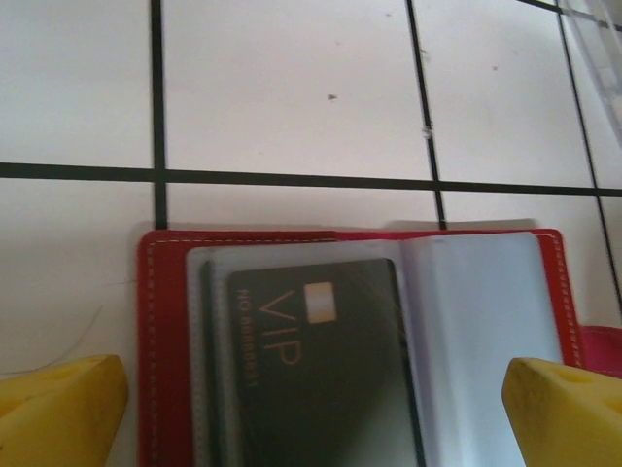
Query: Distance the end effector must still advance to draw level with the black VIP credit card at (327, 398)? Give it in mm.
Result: 5 mm
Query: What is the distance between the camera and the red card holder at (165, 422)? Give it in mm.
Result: 94 mm
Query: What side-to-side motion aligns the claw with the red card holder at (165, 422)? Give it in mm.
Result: left by 37 mm
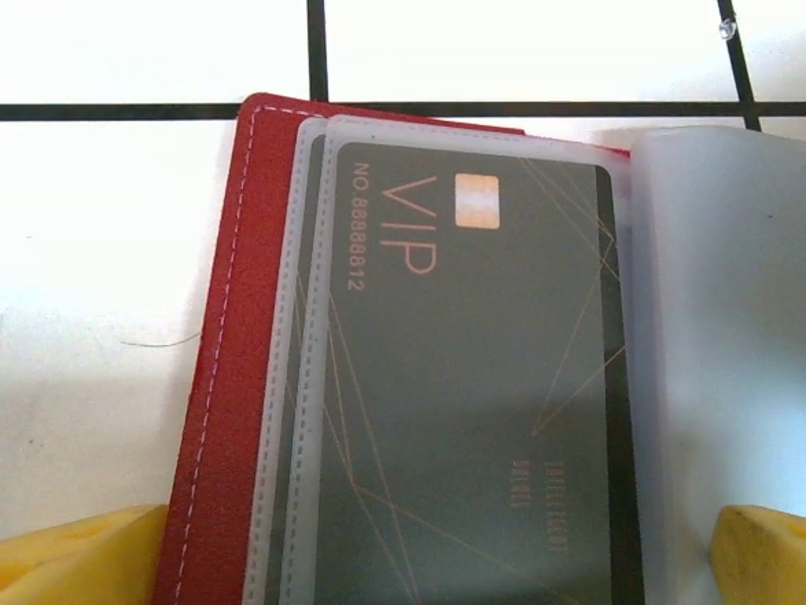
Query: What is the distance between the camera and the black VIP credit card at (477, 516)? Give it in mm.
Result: 89 mm
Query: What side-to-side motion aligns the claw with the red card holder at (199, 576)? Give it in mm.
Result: left by 40 mm
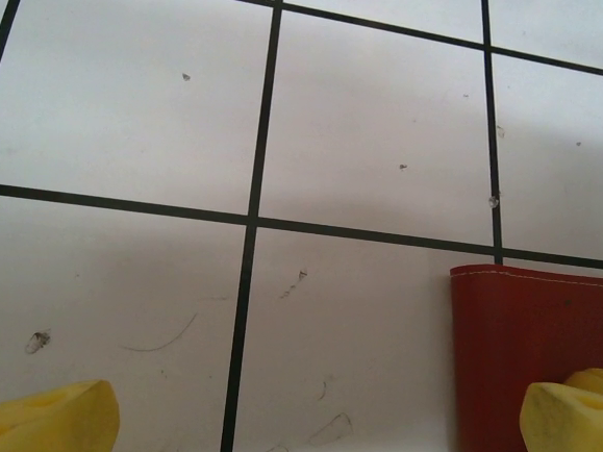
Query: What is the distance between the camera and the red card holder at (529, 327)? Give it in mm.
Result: 156 mm
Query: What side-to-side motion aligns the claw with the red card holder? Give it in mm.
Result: right by 81 mm
